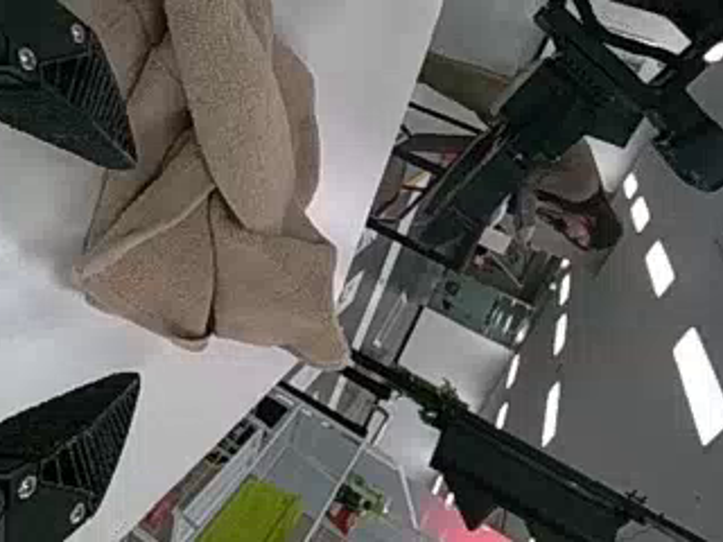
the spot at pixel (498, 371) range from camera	11.0 m
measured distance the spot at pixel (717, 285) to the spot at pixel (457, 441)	3.3 m
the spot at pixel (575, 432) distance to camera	5.7 m
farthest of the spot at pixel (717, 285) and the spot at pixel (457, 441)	the spot at pixel (717, 285)
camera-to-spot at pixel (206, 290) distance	0.3 m
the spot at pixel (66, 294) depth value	0.3 m
